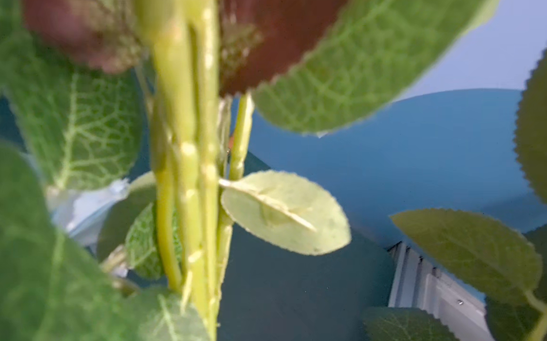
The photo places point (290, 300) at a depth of 471mm.
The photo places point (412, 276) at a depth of 627mm.
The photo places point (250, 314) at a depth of 425mm.
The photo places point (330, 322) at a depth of 484mm.
